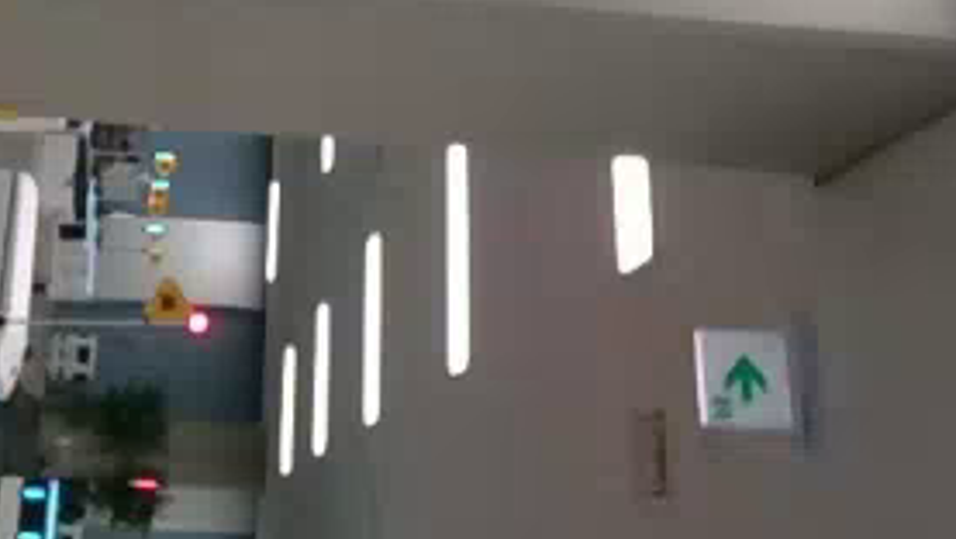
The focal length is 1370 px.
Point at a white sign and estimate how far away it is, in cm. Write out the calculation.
Location: (743, 371)
Edges: (747, 329), (747, 430)
Size in the image = 430 - 329 = 101 px
Real size: about 23.2 cm
Distance = focal length * real size / size in the image = 1370 * 23.2 / 101 = 314.7 cm
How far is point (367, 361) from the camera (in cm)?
855.4
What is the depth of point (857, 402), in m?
3.03
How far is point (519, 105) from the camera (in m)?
2.88
